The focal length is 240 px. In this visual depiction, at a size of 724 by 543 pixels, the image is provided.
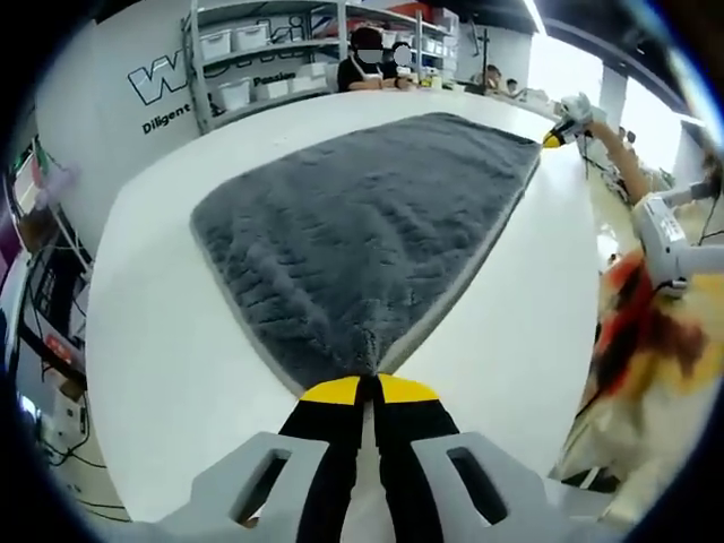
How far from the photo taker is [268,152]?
1.282 feet

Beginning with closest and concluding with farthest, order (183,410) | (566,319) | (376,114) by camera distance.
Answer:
1. (183,410)
2. (566,319)
3. (376,114)

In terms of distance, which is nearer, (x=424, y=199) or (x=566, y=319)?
(x=566, y=319)

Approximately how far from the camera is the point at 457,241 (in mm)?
201

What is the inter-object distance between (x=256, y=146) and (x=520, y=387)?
575 mm

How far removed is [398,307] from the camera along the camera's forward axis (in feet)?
0.510

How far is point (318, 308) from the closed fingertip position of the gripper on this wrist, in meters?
0.048

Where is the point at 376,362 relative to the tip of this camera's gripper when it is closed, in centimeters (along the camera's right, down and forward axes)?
(0.8, 0.1, 0.4)

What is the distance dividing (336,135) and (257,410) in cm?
47.4

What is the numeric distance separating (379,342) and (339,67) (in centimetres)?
176.5

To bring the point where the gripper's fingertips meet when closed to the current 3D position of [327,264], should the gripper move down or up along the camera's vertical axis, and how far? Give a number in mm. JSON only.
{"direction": "up", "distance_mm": 56}

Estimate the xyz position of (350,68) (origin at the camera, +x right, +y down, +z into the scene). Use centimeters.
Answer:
(-10.9, -137.7, 119.5)

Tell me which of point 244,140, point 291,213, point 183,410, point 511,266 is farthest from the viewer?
point 244,140

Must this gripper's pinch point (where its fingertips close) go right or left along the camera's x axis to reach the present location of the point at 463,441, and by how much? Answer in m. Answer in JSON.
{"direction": "right", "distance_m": 0.032}

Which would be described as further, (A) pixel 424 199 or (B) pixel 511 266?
(A) pixel 424 199

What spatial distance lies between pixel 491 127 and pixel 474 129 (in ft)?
0.300

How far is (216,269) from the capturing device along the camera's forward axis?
7.63 inches

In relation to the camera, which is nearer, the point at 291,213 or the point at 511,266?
the point at 511,266

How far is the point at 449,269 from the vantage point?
0.590 ft

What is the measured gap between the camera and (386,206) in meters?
0.232

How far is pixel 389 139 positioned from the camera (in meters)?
0.383

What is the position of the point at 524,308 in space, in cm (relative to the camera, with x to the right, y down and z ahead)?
(12.5, 2.9, 15.9)

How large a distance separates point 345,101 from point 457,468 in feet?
3.332

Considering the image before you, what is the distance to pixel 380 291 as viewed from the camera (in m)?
0.163

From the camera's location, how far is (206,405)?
0.115m

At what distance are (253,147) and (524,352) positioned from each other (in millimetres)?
560

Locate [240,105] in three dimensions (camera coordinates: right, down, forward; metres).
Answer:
(-1.149, -1.512, 1.580)
